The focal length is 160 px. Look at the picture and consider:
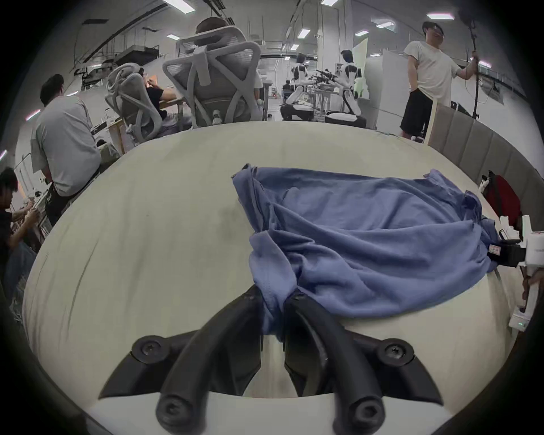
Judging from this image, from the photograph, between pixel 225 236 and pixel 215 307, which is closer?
pixel 215 307

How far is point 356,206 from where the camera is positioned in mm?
208

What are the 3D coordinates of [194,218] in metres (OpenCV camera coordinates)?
(-0.114, 0.000, 0.218)

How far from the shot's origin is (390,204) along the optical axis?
0.660 feet

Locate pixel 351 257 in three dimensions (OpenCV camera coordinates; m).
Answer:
(0.084, 0.042, 0.156)

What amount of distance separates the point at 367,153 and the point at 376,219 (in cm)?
33.7

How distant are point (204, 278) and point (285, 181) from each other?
17.6 centimetres

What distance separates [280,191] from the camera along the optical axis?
0.24m

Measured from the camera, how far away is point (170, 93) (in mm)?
855

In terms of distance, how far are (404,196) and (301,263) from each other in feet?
0.73

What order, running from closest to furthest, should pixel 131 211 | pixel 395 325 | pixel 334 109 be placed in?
pixel 395 325, pixel 131 211, pixel 334 109

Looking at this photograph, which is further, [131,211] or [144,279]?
[131,211]

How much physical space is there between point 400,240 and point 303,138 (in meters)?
0.45

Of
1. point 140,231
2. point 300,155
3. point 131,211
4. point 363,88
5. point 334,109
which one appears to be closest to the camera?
point 140,231

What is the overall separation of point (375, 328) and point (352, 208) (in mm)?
153

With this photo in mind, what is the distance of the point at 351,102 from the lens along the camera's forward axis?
2039 mm

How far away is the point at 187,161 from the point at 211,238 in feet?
0.98

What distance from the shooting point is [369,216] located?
0.19m

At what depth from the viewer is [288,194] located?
0.22m

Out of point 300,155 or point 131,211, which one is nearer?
point 131,211

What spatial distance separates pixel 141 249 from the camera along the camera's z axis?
0.575 feet

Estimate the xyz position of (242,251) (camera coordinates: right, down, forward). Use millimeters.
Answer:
(-34, 37, 178)

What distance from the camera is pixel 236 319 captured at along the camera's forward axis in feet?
0.22
